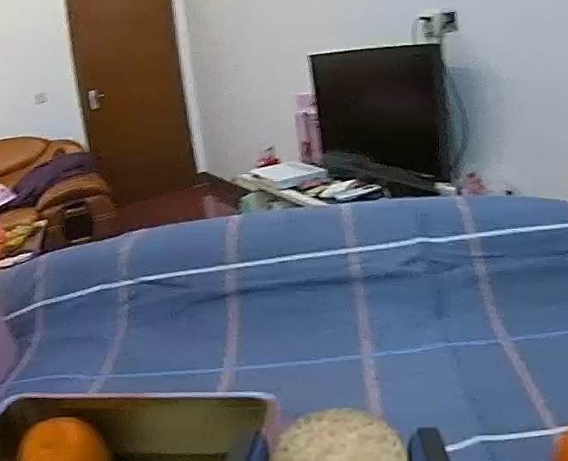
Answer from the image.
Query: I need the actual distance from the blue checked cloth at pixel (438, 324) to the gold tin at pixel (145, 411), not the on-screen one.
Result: 8 inches
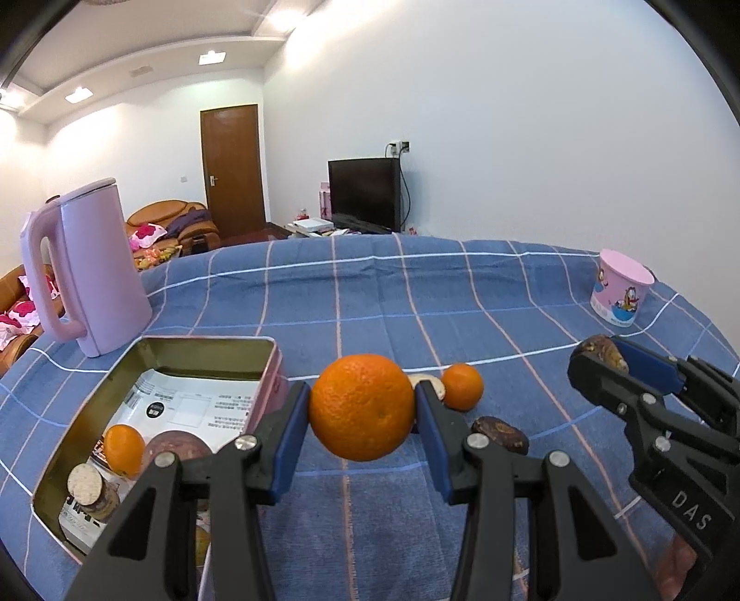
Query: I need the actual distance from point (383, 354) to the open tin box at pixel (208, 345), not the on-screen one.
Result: 6 inches
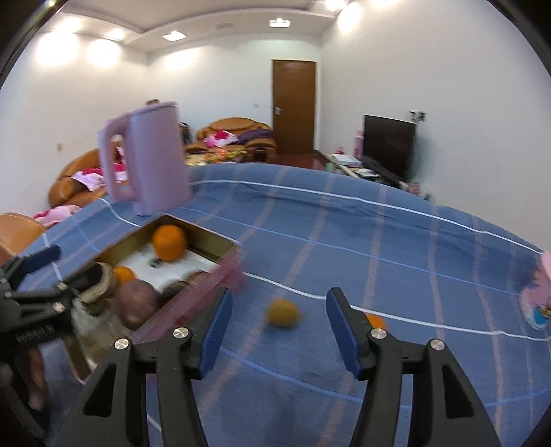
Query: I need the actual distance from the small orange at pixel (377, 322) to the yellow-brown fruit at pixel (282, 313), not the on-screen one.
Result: 3 inches
